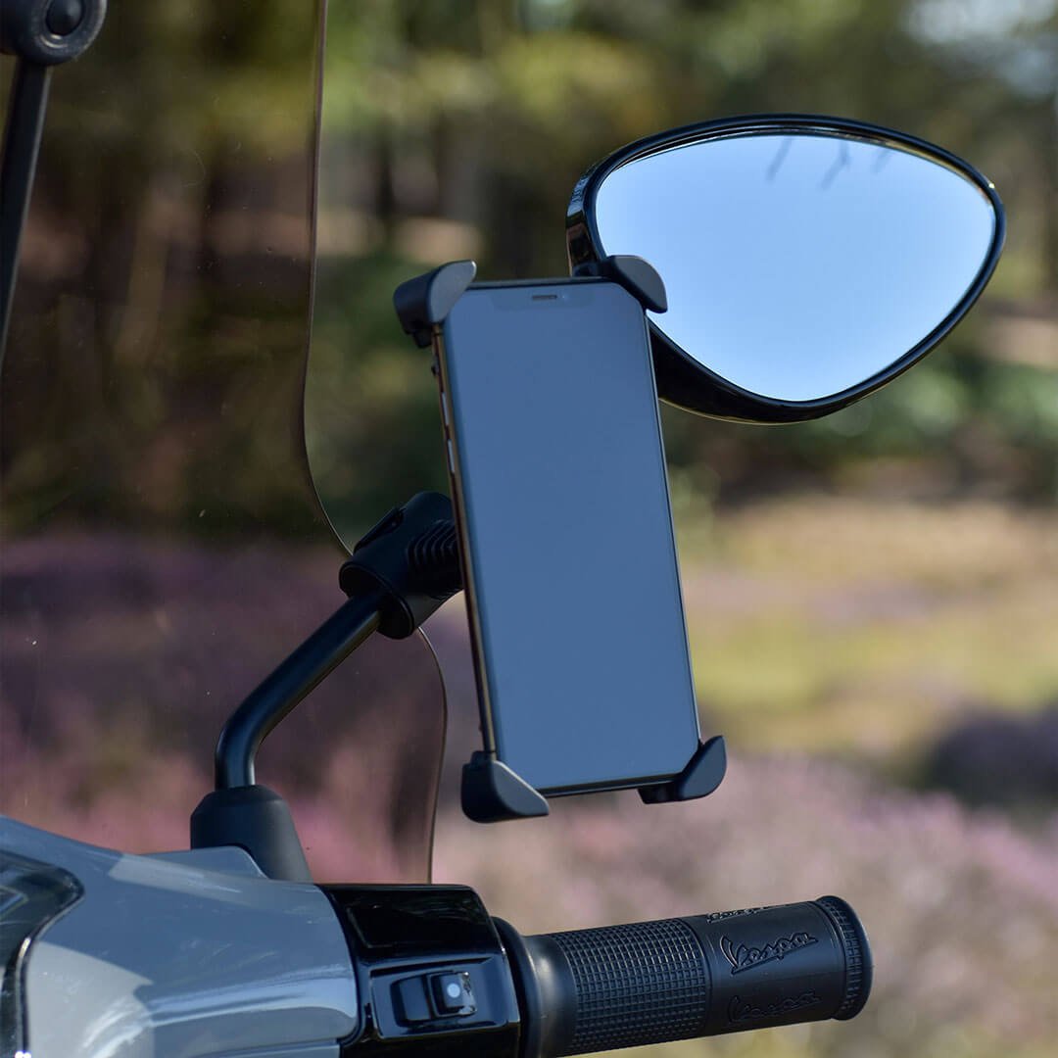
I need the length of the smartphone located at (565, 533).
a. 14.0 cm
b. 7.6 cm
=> a. 14.0 cm
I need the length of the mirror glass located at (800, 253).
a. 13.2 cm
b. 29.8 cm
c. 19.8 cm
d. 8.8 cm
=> a. 13.2 cm
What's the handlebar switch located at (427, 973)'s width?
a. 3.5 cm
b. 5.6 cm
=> b. 5.6 cm
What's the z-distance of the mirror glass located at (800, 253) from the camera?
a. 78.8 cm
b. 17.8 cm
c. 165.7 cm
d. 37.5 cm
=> a. 78.8 cm
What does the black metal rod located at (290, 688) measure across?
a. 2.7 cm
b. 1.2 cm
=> b. 1.2 cm
